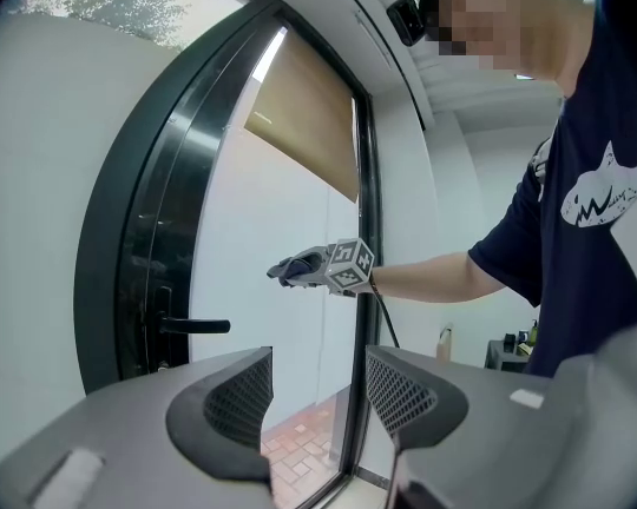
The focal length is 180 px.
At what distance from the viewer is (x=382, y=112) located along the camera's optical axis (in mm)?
1074

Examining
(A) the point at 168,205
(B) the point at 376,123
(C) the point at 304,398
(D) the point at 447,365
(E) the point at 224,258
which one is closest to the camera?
(D) the point at 447,365

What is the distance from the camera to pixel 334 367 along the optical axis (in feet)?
2.086

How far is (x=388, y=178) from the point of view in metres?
0.965

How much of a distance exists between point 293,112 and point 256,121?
187 millimetres

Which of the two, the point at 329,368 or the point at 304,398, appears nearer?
the point at 304,398

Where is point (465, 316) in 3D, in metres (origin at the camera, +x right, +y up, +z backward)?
(0.895, -0.362, -0.863)

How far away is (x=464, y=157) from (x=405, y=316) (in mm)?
1286

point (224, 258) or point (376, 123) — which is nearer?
point (224, 258)

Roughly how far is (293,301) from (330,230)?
1.067 feet

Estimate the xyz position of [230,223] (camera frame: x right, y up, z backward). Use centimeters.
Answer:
(-20.1, 7.4, -38.2)

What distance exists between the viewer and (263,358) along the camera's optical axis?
93 millimetres

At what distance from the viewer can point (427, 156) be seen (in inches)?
34.38

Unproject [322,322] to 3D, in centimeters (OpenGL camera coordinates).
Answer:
(1.5, -24.3, -60.7)

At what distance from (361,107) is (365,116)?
8.6 centimetres

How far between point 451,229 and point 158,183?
138.8cm

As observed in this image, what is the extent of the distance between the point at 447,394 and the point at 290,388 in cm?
55.6

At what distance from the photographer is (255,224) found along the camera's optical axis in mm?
435

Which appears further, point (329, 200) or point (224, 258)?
point (329, 200)

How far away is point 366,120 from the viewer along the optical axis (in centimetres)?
110.6

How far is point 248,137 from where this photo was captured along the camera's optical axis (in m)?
0.425

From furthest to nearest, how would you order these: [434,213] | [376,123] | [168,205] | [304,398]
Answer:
[376,123], [434,213], [304,398], [168,205]

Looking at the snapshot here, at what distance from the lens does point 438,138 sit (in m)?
1.171
